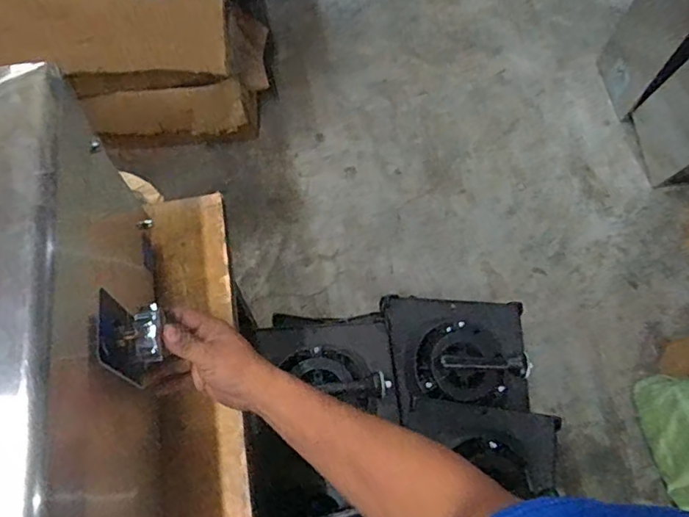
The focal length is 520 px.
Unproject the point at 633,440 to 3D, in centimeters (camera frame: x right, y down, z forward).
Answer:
(75.2, 47.5, 135.5)

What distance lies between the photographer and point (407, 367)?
1.03m

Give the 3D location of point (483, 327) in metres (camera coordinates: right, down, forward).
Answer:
(0.288, 0.144, 1.078)

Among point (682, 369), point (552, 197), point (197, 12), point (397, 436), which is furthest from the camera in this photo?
point (552, 197)

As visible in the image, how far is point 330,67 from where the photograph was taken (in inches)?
70.15

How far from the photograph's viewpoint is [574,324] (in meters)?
1.47

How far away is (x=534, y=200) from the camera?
5.277ft

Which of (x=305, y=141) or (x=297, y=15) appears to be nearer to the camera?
(x=305, y=141)

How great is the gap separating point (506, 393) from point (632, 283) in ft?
2.50

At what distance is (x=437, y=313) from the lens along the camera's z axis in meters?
1.09

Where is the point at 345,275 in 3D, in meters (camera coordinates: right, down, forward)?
(0.003, 0.050, 1.496)

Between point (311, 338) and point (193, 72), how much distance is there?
752mm

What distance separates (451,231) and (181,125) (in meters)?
0.86

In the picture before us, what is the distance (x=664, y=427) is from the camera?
1283 mm

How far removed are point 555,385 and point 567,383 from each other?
0.04m

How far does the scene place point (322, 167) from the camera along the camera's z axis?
1.68 meters

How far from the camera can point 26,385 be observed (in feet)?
1.08

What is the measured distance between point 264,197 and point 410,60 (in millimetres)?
681

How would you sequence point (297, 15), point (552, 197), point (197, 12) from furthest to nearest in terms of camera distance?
point (297, 15) → point (552, 197) → point (197, 12)

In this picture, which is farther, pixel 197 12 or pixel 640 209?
pixel 640 209

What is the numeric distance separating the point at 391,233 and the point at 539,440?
77.1 cm

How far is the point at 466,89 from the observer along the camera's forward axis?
68.19 inches

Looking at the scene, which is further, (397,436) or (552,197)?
(552,197)
